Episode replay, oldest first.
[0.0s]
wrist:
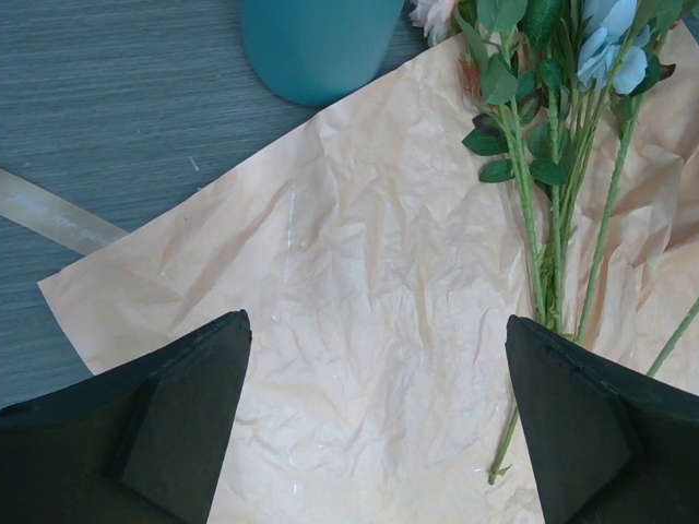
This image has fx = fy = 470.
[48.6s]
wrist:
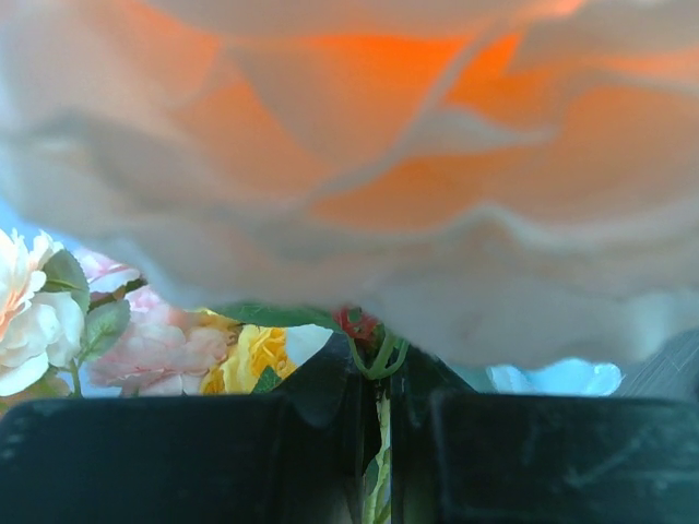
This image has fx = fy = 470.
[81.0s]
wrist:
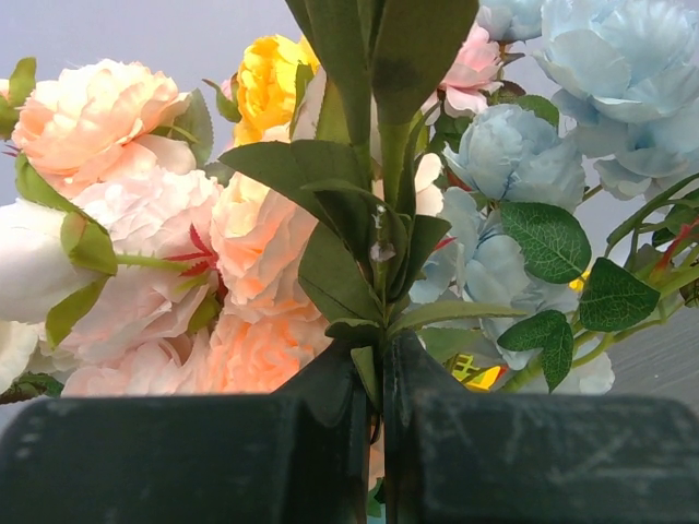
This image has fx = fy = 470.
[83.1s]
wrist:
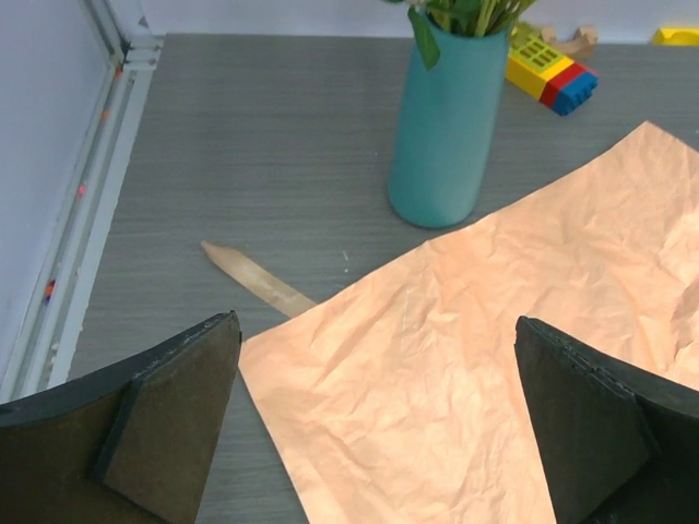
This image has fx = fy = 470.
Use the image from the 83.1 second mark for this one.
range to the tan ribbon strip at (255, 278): 46.8 centimeters
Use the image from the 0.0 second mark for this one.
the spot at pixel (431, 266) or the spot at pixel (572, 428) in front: the spot at pixel (572, 428)
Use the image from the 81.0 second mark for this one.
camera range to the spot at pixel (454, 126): 24.5 centimeters
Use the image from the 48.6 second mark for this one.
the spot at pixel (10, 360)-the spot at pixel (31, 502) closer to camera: the spot at pixel (31, 502)
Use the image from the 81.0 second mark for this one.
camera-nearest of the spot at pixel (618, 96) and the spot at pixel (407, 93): the spot at pixel (407, 93)
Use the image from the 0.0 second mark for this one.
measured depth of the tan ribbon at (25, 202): 30.7 centimeters
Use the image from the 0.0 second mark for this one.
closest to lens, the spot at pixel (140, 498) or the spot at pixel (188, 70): the spot at pixel (140, 498)
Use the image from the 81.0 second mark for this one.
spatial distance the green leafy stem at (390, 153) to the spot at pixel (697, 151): 14.2 centimeters
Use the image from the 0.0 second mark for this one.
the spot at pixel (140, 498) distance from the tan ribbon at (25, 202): 28.7 centimeters
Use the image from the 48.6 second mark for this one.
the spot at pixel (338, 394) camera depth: 8.2 centimeters
